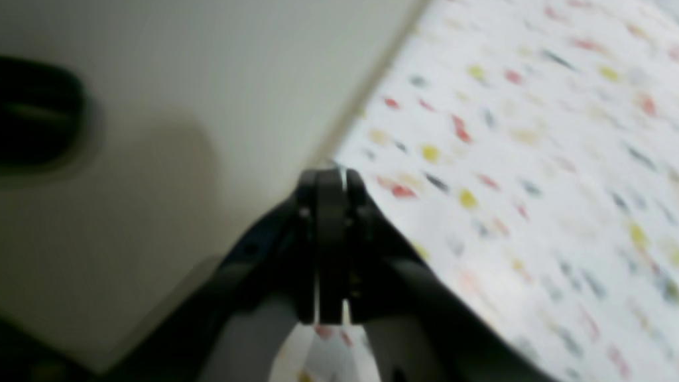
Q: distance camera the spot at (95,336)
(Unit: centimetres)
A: 18.2 centimetres
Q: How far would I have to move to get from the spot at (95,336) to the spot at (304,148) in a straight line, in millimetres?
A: 157 millimetres
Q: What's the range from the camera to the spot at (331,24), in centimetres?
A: 26.5 centimetres
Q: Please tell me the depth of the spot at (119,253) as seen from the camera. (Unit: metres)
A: 0.199 metres
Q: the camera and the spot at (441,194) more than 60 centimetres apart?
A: no
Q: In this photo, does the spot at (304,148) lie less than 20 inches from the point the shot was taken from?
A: yes
